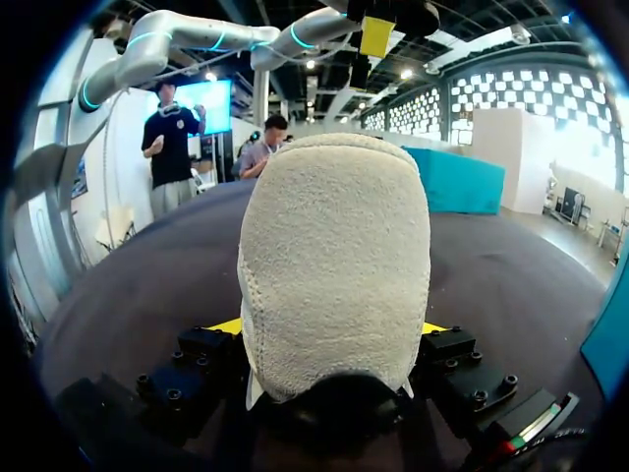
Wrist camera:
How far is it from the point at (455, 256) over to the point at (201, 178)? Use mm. 4095
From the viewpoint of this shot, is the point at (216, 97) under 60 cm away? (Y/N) N
